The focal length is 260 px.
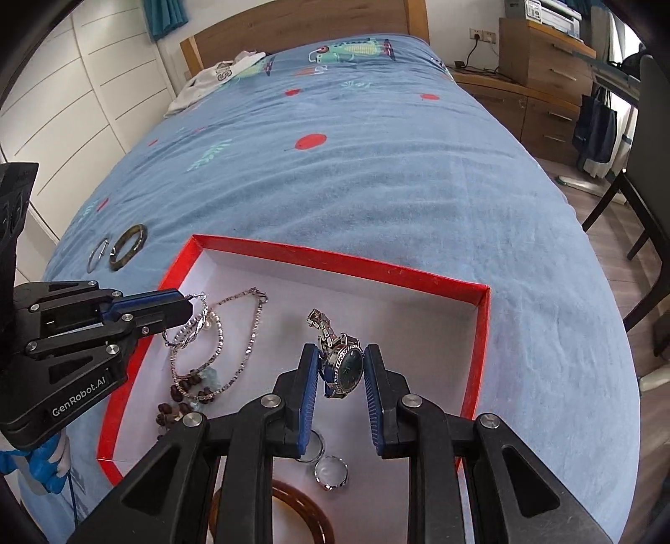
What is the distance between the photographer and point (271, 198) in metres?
0.244

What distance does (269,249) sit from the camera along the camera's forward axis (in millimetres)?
155

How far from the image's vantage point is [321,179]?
24.4 cm

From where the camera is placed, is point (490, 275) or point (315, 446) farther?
point (490, 275)

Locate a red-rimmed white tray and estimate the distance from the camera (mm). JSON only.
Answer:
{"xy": [342, 260], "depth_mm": 136}

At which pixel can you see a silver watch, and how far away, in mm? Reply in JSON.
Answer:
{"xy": [346, 363], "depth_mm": 109}

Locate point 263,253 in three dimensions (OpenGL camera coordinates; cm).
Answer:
(-5.0, 2.1, -16.1)

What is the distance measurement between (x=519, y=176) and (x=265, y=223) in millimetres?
276

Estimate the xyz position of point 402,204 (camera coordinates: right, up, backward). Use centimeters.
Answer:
(5.1, 6.7, -20.2)

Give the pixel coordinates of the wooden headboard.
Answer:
[293,26]

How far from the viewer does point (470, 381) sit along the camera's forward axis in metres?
0.097

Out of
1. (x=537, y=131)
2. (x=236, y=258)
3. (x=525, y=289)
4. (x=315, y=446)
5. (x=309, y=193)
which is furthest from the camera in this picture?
(x=537, y=131)

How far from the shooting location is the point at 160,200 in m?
0.306

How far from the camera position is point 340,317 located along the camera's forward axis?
15.7 cm

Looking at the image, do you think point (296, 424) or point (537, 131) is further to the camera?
point (537, 131)

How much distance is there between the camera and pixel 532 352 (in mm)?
120

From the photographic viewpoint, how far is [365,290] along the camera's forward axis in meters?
0.150

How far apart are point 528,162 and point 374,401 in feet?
1.171

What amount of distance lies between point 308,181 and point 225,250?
119 mm

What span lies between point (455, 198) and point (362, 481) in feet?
0.711
